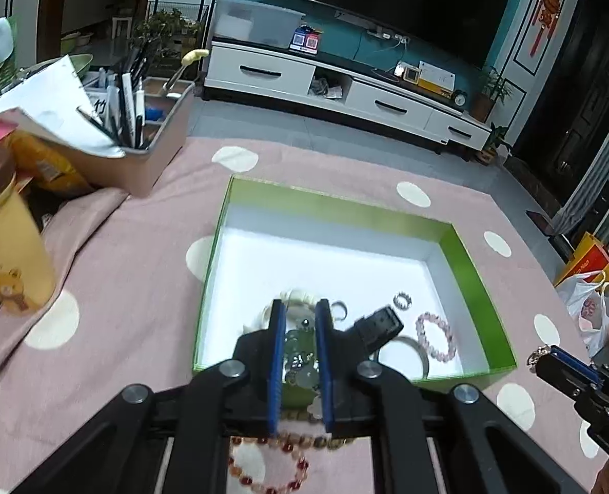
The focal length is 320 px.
Prompt: Which one is farther, camera-wise: point 469,234 or point 96,372? Tell me briefly.
Response: That's point 469,234.

Prompt: Point 458,122 vs point 425,221: is the first one farther from the camera? (Y/N)
Response: Y

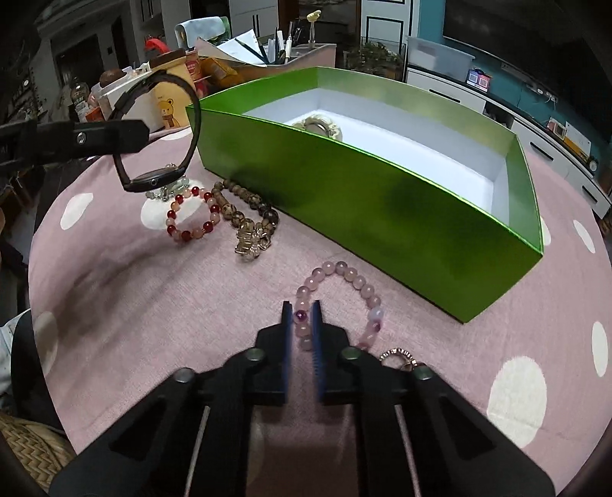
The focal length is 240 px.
Prompt: Which one is farther, camera-wise: point 405,165 or point 152,254? Tell me briefly.
Response: That's point 405,165.

Prompt: Point 300,256 vs point 225,351: is the first one farther from the camera? (Y/N)
Response: Y

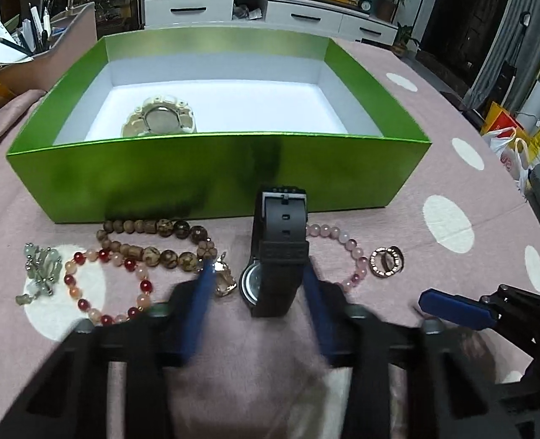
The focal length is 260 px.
Prompt: Which one is farther, camera-wise: point 392,153 or point 258,405? Tell me briefly.
Response: That's point 392,153.

Prompt: Point 44,141 vs point 70,17: is the first one farther from the camera? (Y/N)
Response: N

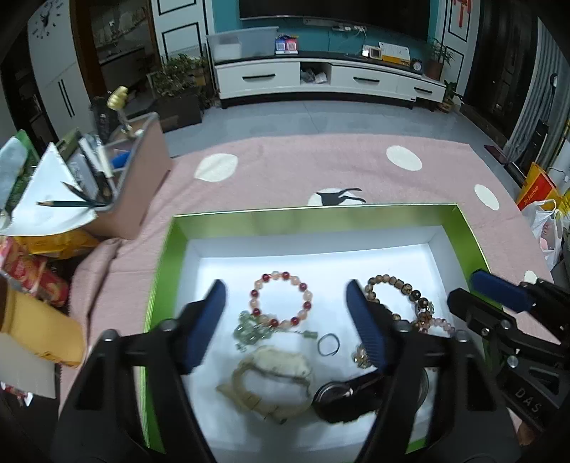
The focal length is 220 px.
Prompt: Which one is farther, camera-wise: point 444,135 or point 217,391? Tell me briefly.
Response: That's point 444,135.

Prompt: Point 135,204 vs point 244,361: is the first one farther from the camera? (Y/N)
Response: Y

